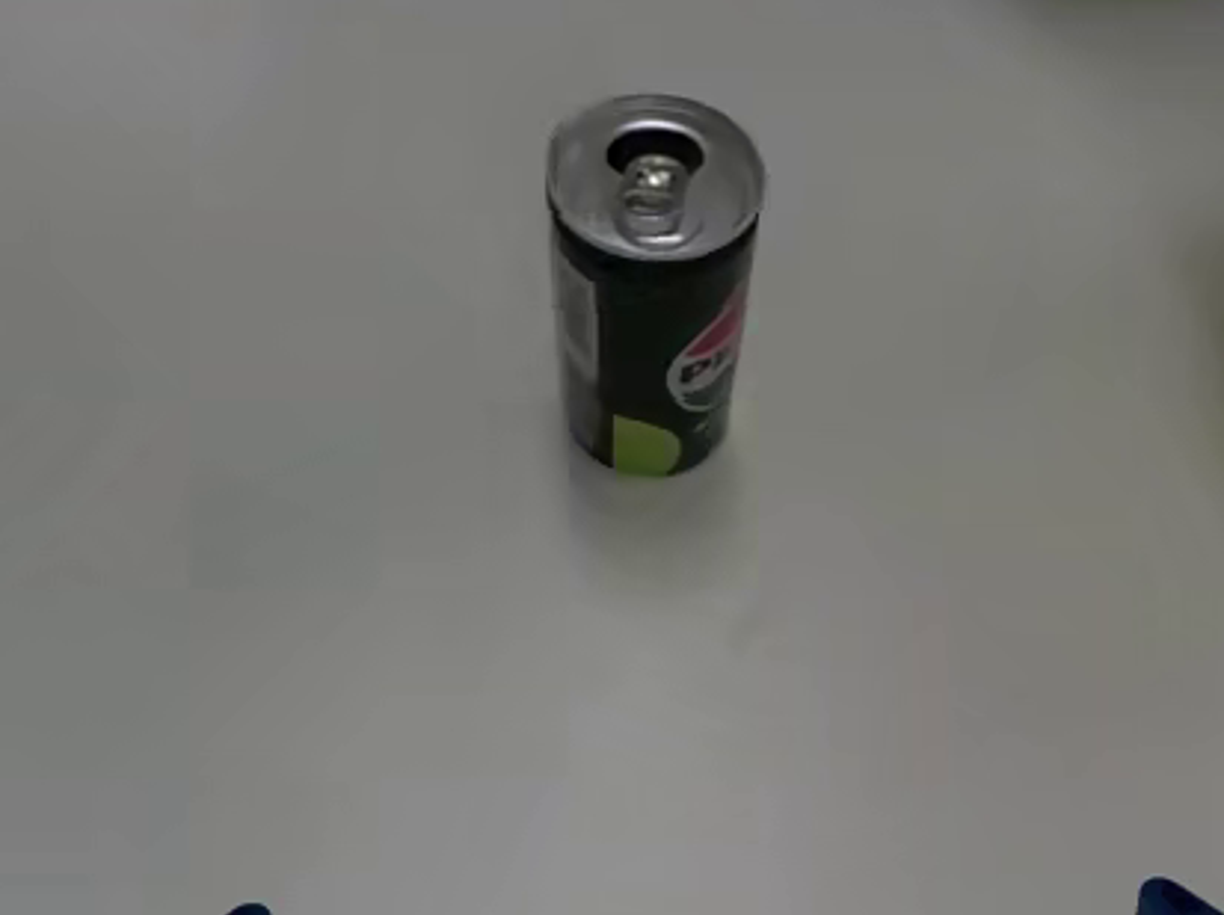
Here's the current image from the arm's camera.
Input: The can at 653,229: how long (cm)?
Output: At its longest, the can at 653,229 measures roughly 10.9 cm.
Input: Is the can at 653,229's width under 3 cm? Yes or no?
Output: No
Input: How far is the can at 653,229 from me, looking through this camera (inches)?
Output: The can at 653,229 sits 10.6 in from the camera.
